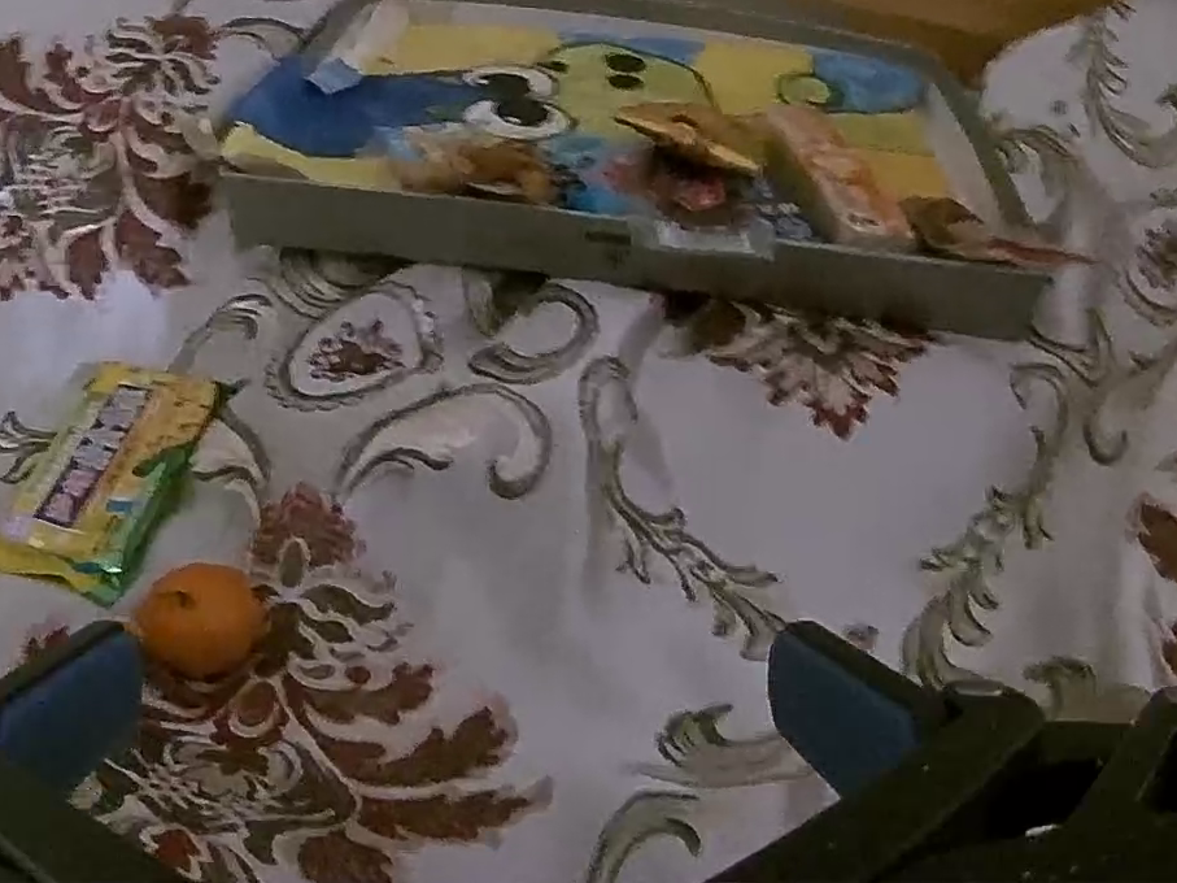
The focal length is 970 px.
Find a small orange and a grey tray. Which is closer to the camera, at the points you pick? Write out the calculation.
Small orange: pixel (201, 620), depth ~ 28.5 cm
Grey tray: pixel (445, 236), depth ~ 39.5 cm
Depths: 28.5 < 39.5
Answer: small orange
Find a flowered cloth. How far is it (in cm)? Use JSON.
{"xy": [899, 542], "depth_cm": 32.5}
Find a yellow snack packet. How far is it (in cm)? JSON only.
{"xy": [108, 483], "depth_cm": 33.2}
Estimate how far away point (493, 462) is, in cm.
33.2
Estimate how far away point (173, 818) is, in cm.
21.4
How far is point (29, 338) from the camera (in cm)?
37.7
